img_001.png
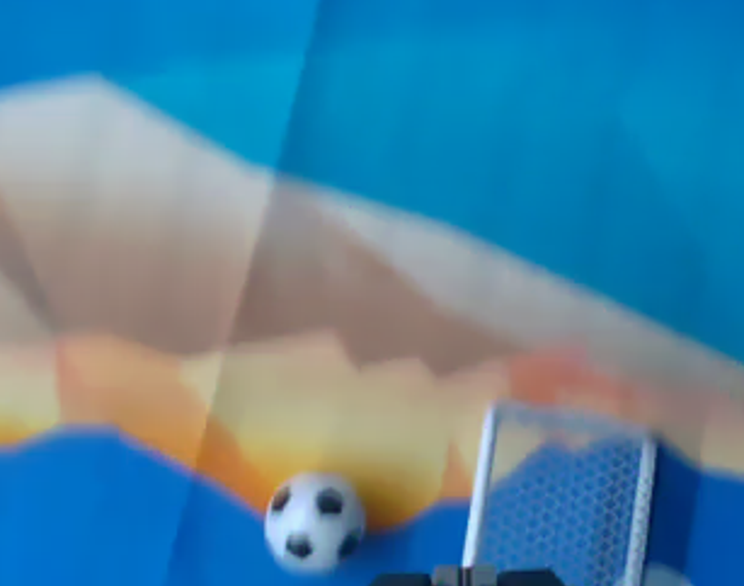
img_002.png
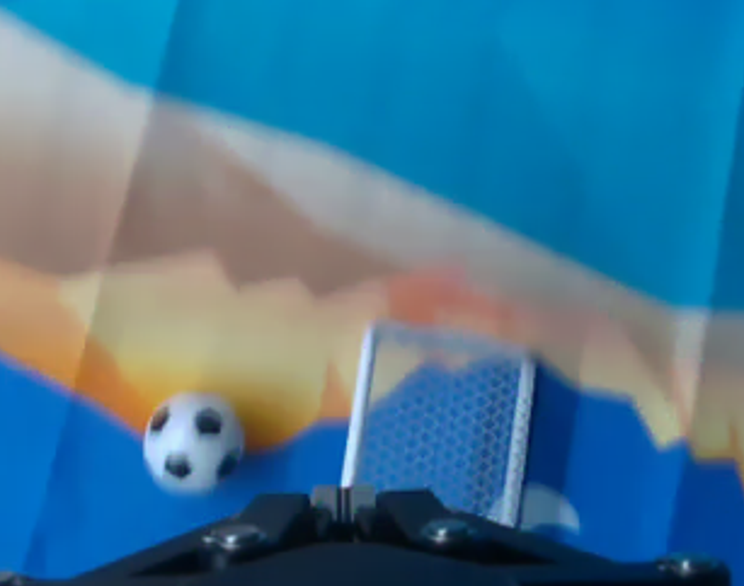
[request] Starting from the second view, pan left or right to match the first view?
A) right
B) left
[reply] B)
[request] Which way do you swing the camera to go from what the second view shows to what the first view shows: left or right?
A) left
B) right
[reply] A)
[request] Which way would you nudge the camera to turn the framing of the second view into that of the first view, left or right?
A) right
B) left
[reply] B)
